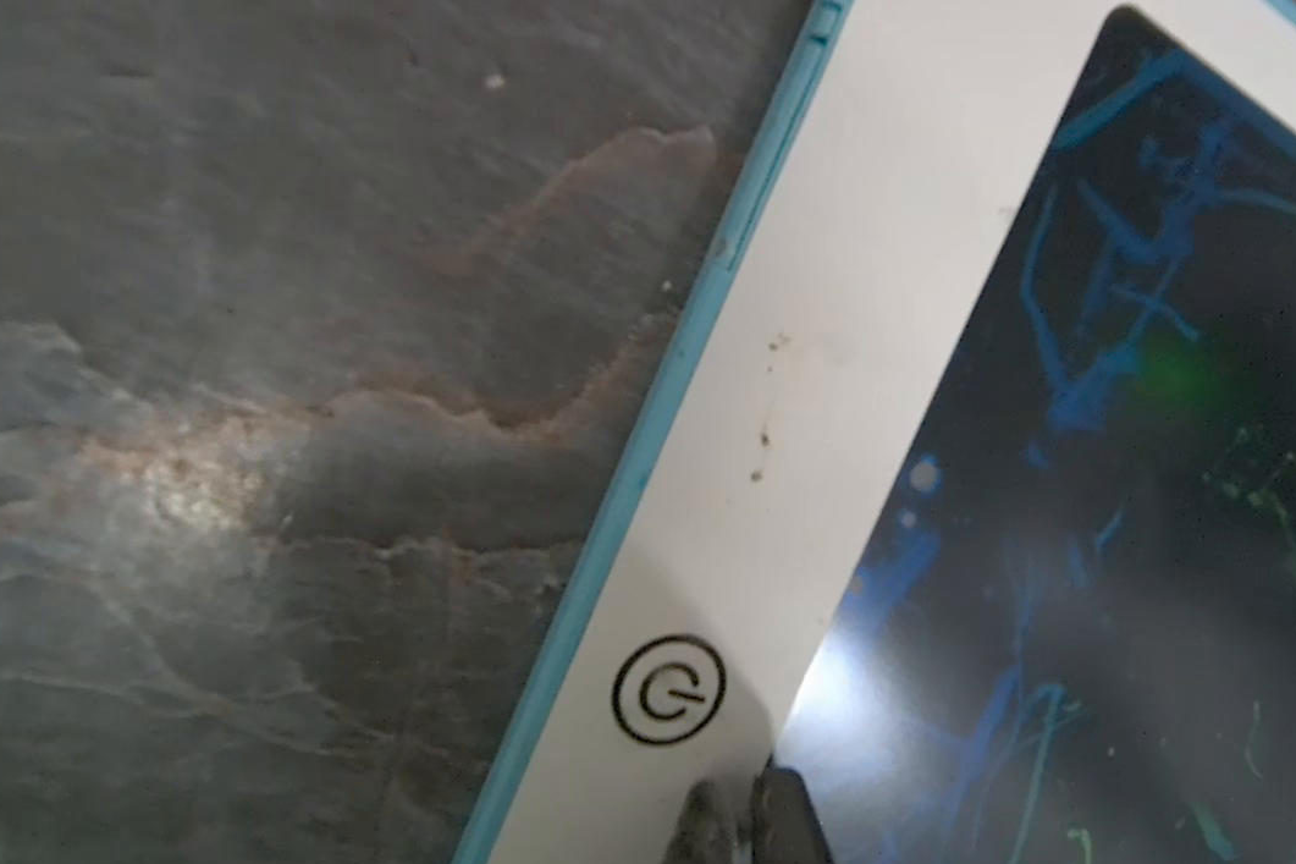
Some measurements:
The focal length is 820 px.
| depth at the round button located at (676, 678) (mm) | 91 |
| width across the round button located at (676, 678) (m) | 0.012 |
